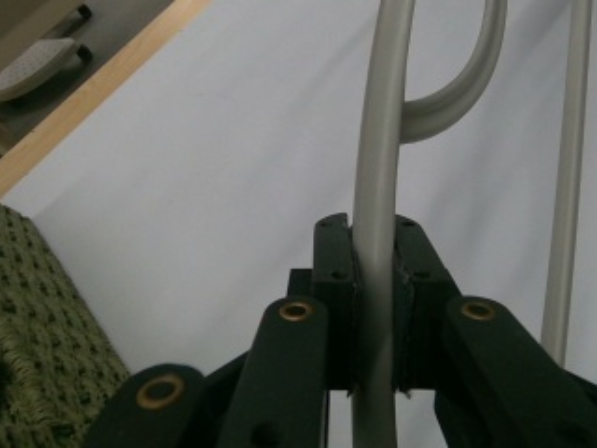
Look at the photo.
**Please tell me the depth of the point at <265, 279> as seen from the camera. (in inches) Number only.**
9.7

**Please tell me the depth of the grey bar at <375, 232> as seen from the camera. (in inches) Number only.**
3.4

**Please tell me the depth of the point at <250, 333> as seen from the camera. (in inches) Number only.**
9.1

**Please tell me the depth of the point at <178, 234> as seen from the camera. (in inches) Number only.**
11.3

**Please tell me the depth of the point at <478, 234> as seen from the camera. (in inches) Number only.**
8.3

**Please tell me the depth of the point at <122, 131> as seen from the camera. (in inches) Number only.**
14.4

